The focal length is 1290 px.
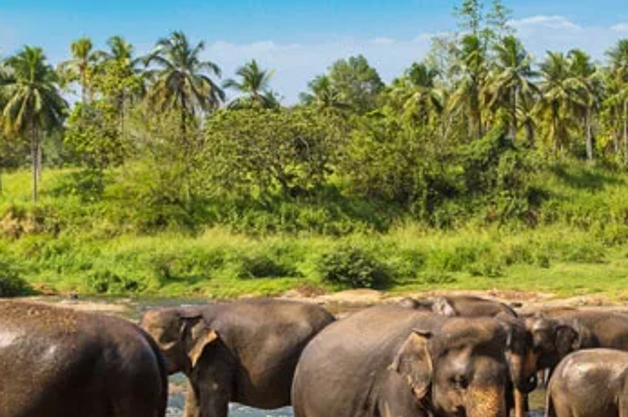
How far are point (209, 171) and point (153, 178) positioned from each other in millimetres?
2731

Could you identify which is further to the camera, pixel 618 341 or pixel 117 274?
pixel 117 274

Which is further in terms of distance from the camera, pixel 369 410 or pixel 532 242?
pixel 532 242

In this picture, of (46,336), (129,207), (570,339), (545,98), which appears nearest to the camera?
(46,336)

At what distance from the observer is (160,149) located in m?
65.6

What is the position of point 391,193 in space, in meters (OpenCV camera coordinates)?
(4.06, -0.81, 68.29)

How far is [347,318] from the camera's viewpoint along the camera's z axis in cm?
1234

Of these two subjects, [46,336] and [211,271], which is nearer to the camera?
[46,336]

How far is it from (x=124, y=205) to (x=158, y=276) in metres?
14.2

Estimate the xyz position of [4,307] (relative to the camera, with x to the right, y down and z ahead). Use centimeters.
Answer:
(-267, 87, 1174)

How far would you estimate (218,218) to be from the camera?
63621 millimetres

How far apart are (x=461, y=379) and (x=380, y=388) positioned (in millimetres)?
1400

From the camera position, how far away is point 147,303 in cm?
4566

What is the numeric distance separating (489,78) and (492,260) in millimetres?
28536

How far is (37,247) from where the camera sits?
185 ft

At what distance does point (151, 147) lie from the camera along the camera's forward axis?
66069 mm

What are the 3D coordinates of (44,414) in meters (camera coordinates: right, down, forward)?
(-2.27, 1.76, 11.41)

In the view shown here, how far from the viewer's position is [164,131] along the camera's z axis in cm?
6612

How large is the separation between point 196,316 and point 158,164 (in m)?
49.0

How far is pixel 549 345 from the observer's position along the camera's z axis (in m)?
20.4

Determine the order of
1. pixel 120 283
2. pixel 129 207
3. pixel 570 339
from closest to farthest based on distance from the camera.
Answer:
pixel 570 339 < pixel 120 283 < pixel 129 207

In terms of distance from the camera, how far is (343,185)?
226ft

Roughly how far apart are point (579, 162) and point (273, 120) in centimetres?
2121
